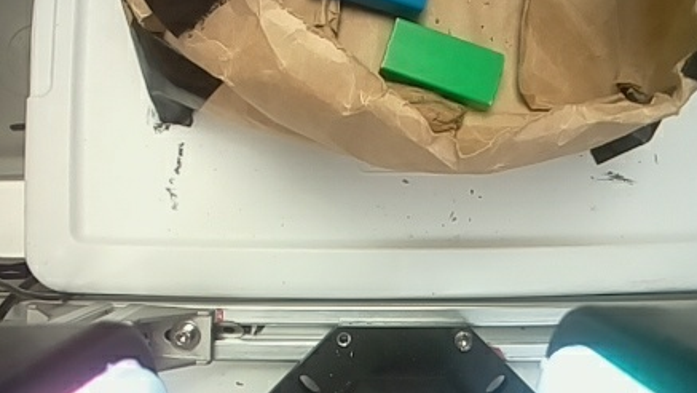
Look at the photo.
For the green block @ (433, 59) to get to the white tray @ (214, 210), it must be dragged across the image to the left.
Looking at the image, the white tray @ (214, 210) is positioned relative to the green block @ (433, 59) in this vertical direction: down.
